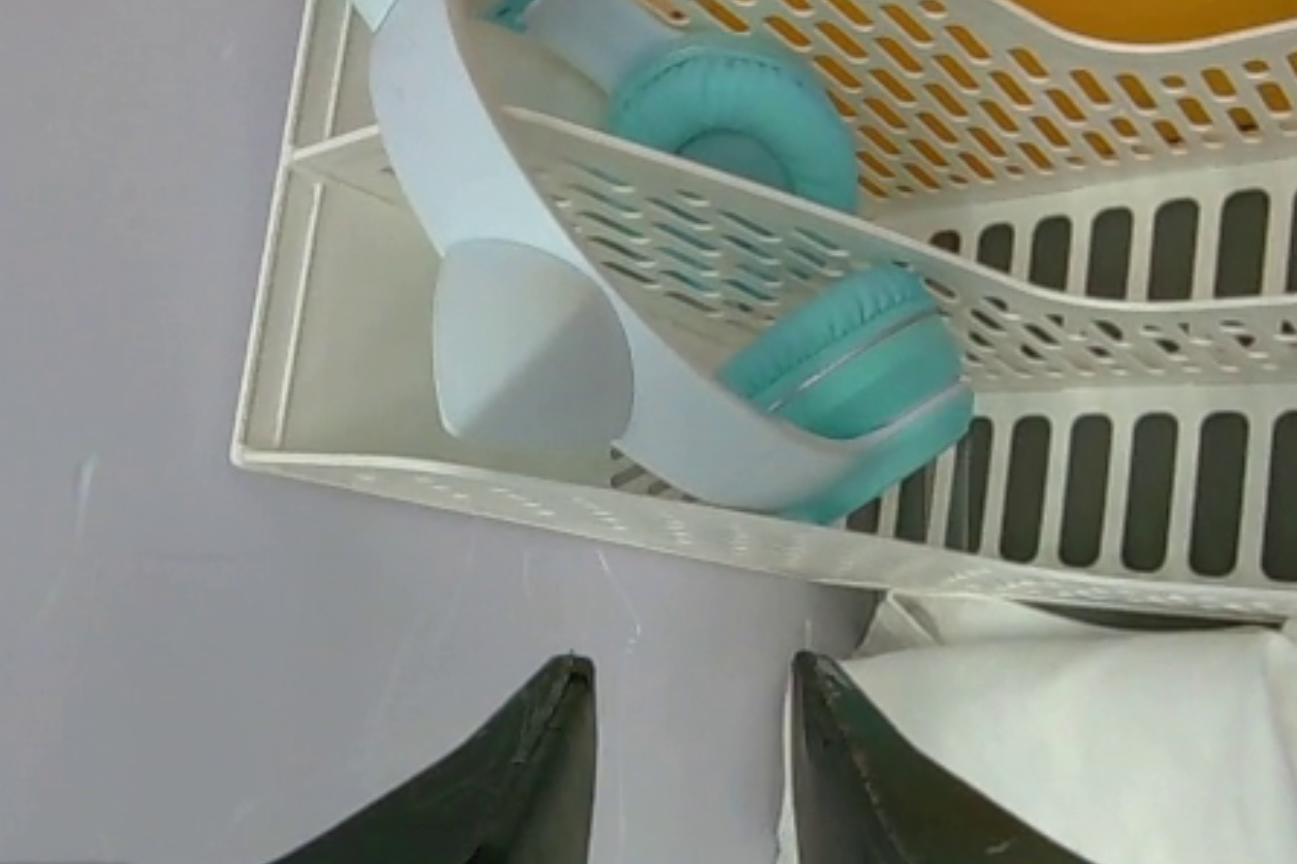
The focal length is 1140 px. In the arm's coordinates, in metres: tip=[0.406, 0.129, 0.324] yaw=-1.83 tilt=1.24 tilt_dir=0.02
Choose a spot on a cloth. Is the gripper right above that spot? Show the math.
Cloth: pixel (1231, 766)
Where the gripper would land: (1248, 773)
Offset right in the picture ~ -0.004 m
Offset up in the picture ~ 0.002 m
Picture right, in the arm's axes = (cos(yaw), sin(yaw)) = (cos(-1.83), sin(-1.83)) = (-0.256, -0.967)
Picture up, in the arm's axes = (-sin(yaw), cos(yaw)) = (0.967, -0.256)
Move = offset right * picture right + offset up * picture up = -0.004 * (-0.256, -0.967) + 0.002 * (0.967, -0.256) = (0.003, 0.003) m
Goal = tip + move = (0.406, 0.129) + (0.003, 0.003) = (0.409, 0.132) m
Distance to move = sqrt(0.003**2 + 0.003**2) = 0.004 m
Lined up (within 0.02 m)? 0.004 < 0.02, so yes
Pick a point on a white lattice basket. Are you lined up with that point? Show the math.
White lattice basket: pixel (1251, 272)
Where the gripper would land: (1248, 773)
Offset right in the picture ~ 0.016 m
Offset up in the picture ~ 0.173 m
Picture right, in the arm's axes = (cos(yaw), sin(yaw)) = (cos(-1.83), sin(-1.83)) = (-0.256, -0.967)
Picture up, in the arm's axes = (-sin(yaw), cos(yaw)) = (0.967, -0.256)
Move = offset right * picture right + offset up * picture up = 0.016 * (-0.256, -0.967) + 0.173 * (0.967, -0.256) = (0.163, -0.060) m
Goal = tip + move = (0.406, 0.129) + (0.163, -0.060) = (0.569, 0.069) m
Distance to move = sqrt(0.163**2 + (-0.060)**2) = 0.174 m
Lined up (within 0.02 m)? 0.174 >= 0.02, so no
